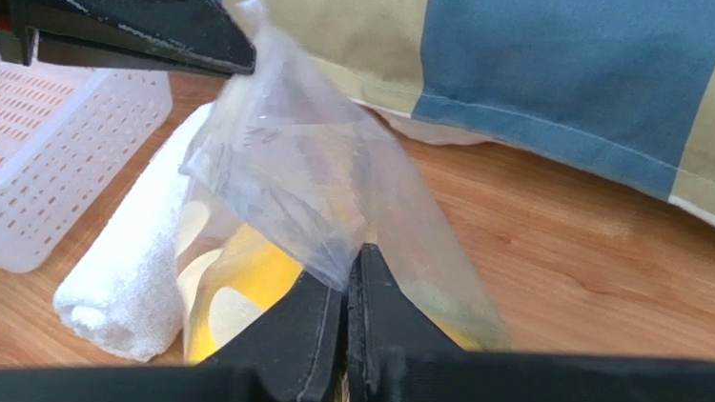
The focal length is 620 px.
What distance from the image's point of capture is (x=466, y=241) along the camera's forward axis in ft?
1.32

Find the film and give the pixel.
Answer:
[315,160]

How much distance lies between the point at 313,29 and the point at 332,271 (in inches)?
13.63

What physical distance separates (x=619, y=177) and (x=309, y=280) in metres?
0.27

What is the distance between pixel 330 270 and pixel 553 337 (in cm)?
26.6

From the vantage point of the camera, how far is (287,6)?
446 mm

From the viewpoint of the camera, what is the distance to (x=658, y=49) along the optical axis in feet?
0.96

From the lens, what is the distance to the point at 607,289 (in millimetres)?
361

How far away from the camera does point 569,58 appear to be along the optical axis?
1.061 feet

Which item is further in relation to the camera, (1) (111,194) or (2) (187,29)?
(1) (111,194)

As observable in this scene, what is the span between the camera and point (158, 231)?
377 millimetres

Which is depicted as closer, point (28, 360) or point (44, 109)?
point (28, 360)

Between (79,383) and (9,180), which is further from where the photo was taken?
(9,180)

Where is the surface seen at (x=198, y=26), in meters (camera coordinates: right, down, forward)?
(-0.060, -0.066, 0.227)

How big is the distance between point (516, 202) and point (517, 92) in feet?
0.27

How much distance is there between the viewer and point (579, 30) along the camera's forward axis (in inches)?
12.43

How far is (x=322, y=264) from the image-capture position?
0.12 meters

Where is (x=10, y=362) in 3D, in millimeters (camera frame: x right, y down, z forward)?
(-243, 113, 424)
